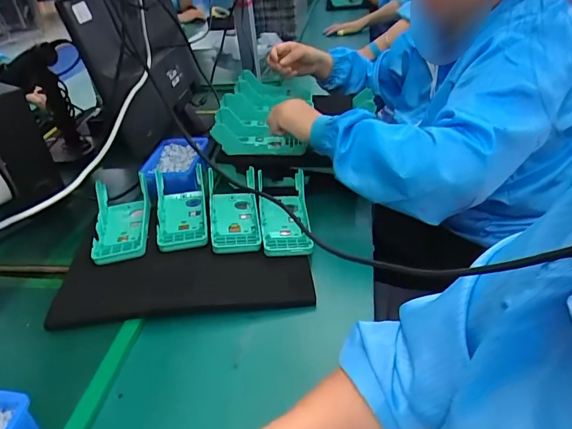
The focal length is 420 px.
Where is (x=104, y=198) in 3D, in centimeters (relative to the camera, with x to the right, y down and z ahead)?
(-30.1, -2.7, 70.0)

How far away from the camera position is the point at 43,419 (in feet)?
1.829

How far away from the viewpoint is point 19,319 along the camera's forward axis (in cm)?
57.7

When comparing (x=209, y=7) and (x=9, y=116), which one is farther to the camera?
(x=209, y=7)

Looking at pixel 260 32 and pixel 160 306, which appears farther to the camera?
pixel 260 32

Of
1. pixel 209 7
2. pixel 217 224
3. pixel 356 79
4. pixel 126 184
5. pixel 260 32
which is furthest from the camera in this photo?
pixel 209 7

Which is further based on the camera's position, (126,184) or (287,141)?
(126,184)

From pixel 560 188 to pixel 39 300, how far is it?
89.9 cm

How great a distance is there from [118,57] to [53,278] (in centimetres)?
39.7

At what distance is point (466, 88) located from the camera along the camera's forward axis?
2.112ft

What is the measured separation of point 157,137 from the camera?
0.825m

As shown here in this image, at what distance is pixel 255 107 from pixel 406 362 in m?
0.644

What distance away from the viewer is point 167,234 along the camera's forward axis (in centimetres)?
64.3

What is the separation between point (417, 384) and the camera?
353mm

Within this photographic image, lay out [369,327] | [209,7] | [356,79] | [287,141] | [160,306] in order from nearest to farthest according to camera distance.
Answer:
[369,327] < [160,306] < [287,141] < [356,79] < [209,7]

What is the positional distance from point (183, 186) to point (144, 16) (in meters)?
0.365

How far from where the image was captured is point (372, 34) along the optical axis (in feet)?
6.170

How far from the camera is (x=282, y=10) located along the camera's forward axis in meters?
1.660

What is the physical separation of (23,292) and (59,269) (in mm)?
58

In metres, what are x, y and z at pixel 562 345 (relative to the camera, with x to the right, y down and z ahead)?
(0.168, 0.080, 0.258)

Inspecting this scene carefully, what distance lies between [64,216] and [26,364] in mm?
258

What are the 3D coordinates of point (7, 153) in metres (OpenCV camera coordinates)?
(-0.443, -0.096, 0.674)

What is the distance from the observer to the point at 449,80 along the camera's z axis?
710 mm
